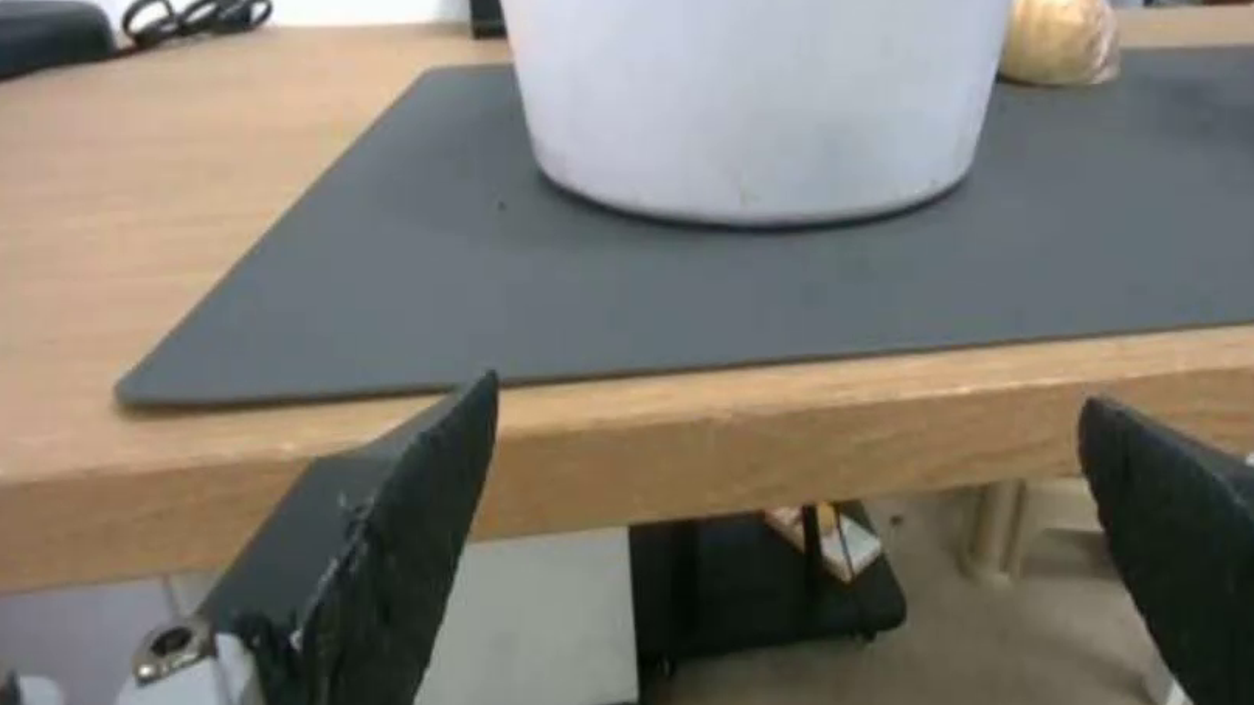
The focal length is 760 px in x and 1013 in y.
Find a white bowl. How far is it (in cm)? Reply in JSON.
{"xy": [756, 41], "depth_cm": 24.3}
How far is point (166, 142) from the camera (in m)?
0.390
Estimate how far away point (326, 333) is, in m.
0.223
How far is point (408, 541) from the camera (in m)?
0.101
